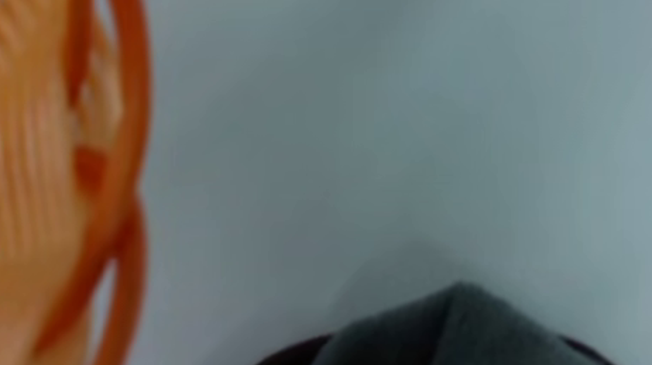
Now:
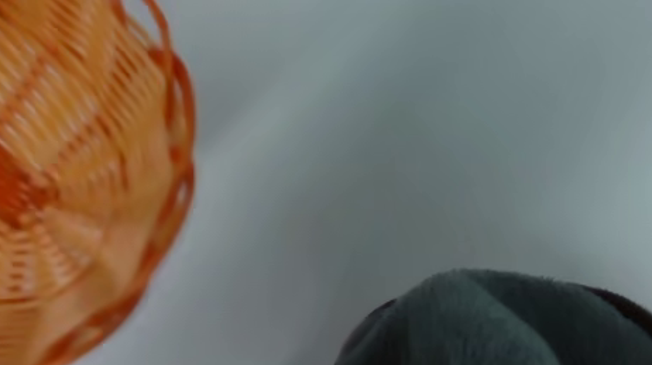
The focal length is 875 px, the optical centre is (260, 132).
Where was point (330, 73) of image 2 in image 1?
[283, 24]
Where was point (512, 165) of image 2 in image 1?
[530, 146]
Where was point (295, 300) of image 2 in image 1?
[241, 344]
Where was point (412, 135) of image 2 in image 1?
[397, 109]
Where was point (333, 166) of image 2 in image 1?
[290, 154]
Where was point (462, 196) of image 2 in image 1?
[465, 190]
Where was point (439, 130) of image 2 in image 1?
[432, 100]
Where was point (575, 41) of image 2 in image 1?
out of view
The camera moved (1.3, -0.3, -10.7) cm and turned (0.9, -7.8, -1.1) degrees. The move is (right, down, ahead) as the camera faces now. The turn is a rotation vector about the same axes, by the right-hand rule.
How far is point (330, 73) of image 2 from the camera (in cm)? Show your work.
Match in image 1: (283, 24)
Lens distortion: small
Without the rotation = (283, 24) rotated by (-0.9, 7.8, 1.1) degrees = (405, 38)
Parallax in x = 405 − 330 = 75 px
Pixels from centre = 405 − 260 = 145 px
Depth = (focal length × move right − pixels from centre × move ahead) ÷ parallax = (875 × 1.3 − 145 × (-10.7)) ÷ 75 = (1137.5 − (-1551.5)) ÷ 75 = 2689 ÷ 75 = 35.9 cm
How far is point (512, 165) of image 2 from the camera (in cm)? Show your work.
Match in image 1: (530, 146)
Lens distortion: small
Without the rotation = (530, 146) rotated by (-0.9, 7.8, 1.1) degrees = (667, 168)
Parallax in x = 667 − 512 = 155 px
Pixels from centre = 667 − 260 = 407 px
Depth = (focal length × move right − pixels from centre × move ahead) ÷ parallax = (875 × 1.3 − 407 × (-10.7)) ÷ 155 = (1137.5 − (-4354.9)) ÷ 155 = 5492.4 ÷ 155 = 35.4 cm
